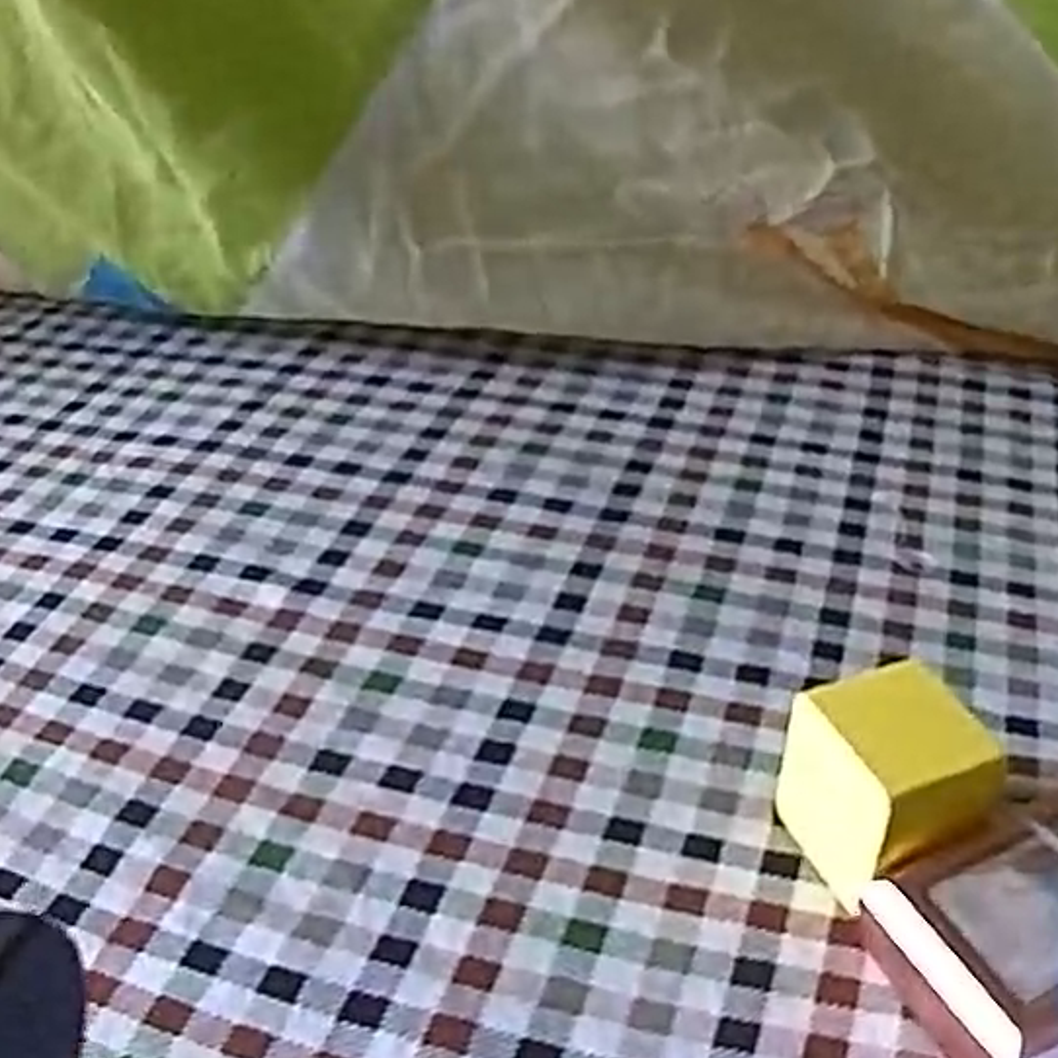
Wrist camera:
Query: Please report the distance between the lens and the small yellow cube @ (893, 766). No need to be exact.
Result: The camera is 7 inches from the small yellow cube @ (893, 766).
